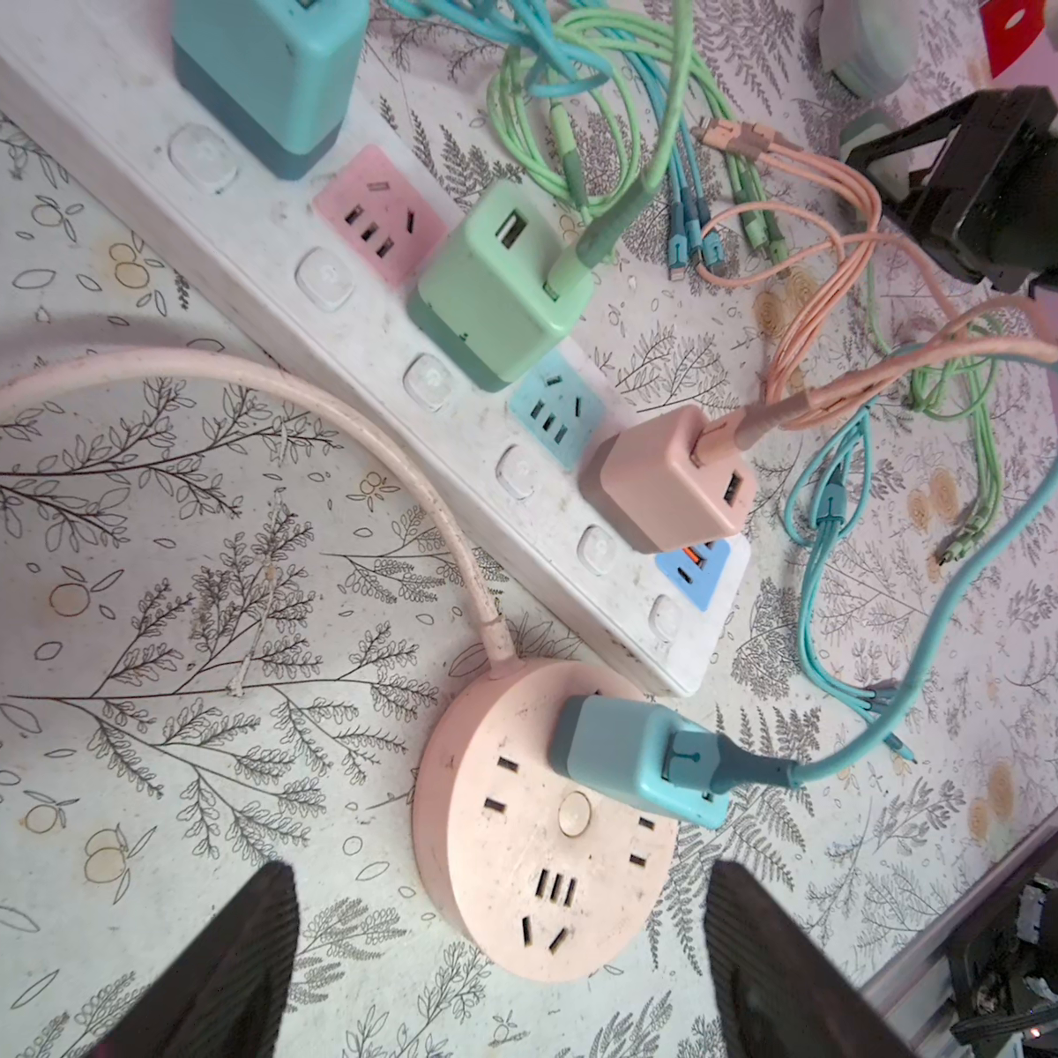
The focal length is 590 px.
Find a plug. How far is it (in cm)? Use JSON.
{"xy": [486, 310], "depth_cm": 17.2}
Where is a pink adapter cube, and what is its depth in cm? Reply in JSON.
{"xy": [674, 504], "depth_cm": 19.7}
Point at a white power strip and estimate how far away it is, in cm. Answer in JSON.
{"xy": [68, 63], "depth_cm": 15.2}
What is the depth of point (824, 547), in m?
0.324
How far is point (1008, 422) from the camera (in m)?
0.503
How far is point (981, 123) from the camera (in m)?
0.302
